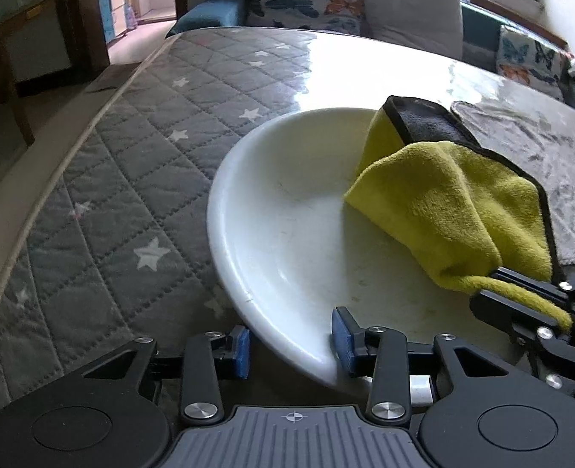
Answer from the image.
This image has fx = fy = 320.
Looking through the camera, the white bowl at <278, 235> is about 201 mm away.
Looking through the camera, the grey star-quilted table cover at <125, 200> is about 228 mm away.
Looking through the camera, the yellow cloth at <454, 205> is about 166 mm away.
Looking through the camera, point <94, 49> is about 1666 mm away.
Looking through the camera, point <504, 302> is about 130 mm away.
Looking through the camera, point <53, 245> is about 197 mm away.
